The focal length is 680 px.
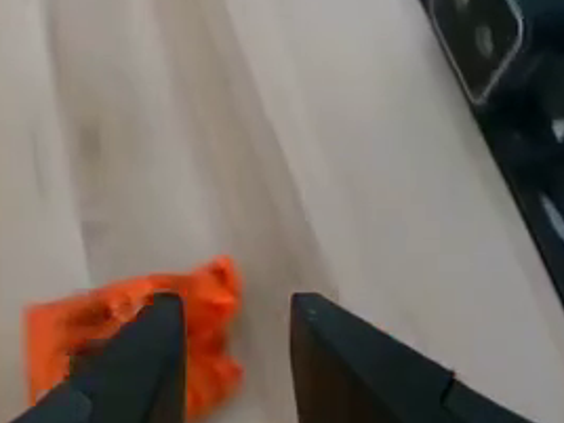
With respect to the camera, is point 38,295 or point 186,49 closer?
point 38,295

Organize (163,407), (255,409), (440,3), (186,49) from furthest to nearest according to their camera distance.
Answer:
(186,49) > (440,3) > (255,409) > (163,407)

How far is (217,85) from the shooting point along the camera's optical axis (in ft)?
0.820

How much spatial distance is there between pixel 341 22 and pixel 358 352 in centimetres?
19.3

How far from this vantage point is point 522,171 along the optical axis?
0.236 metres

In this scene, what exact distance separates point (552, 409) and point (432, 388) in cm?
15.4

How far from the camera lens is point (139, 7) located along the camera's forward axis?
26.2cm

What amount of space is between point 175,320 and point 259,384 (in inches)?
5.00

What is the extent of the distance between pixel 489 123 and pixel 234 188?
0.283ft

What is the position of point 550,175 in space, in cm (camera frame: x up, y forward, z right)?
(1.2, 23.5, 8.5)

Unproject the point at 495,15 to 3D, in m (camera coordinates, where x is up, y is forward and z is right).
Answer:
(0.056, 0.205, 0.060)

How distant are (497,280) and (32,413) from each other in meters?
0.184

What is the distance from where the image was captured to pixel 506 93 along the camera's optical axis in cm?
21.7

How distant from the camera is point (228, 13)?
0.260 metres

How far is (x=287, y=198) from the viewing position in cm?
23.5

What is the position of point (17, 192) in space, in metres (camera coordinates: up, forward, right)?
(0.007, 0.237, -0.096)

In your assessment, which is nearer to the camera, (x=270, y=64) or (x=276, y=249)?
(x=276, y=249)

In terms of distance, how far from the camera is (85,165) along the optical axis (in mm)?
240

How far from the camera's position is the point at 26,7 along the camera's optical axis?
10.39 inches

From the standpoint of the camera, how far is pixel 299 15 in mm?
259

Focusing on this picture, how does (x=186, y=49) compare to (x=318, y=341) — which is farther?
(x=186, y=49)

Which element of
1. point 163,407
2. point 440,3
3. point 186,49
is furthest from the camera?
point 186,49
